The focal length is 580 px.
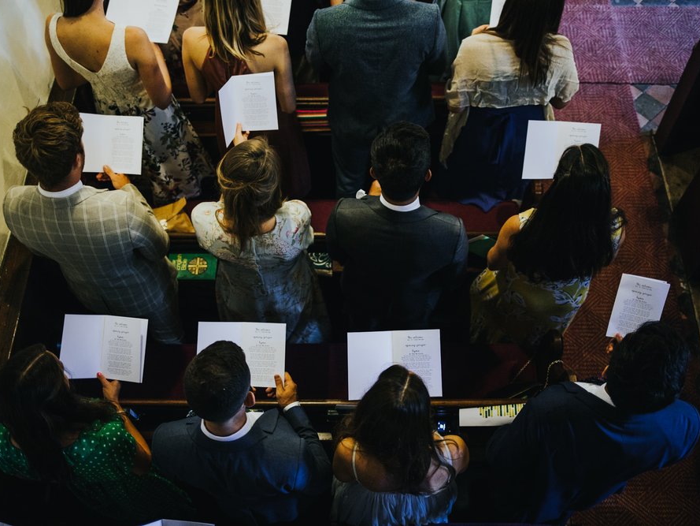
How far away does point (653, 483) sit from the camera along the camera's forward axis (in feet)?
9.42

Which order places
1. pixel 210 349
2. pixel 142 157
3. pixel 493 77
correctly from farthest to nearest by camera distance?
pixel 142 157, pixel 493 77, pixel 210 349

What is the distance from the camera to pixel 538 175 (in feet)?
8.59

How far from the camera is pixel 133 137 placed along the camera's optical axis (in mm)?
2502

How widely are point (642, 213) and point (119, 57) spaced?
10.4ft

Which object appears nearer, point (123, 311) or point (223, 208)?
point (223, 208)

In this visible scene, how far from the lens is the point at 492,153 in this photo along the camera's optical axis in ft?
9.47

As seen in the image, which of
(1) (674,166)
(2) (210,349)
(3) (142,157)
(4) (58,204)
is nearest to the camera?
(2) (210,349)

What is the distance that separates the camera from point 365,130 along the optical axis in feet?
9.33

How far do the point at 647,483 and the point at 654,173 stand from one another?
6.61ft

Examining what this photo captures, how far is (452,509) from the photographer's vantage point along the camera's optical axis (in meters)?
2.34

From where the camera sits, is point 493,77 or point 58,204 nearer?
point 58,204

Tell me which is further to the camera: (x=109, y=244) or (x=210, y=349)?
(x=109, y=244)

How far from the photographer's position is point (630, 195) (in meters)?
3.77

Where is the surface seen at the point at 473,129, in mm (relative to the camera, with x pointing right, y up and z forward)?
(600, 646, 2814)

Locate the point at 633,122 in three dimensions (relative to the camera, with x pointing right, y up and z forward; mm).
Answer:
(1985, 982, 4067)

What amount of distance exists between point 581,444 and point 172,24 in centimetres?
263

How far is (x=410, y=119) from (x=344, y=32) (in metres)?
0.57

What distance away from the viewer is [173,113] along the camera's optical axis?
2883 mm

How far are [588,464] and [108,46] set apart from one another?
2435 millimetres

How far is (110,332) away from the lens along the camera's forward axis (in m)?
2.30

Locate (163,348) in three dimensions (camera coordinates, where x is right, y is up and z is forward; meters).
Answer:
(-0.86, -0.40, 2.67)

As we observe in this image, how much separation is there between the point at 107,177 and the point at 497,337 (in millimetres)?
1959
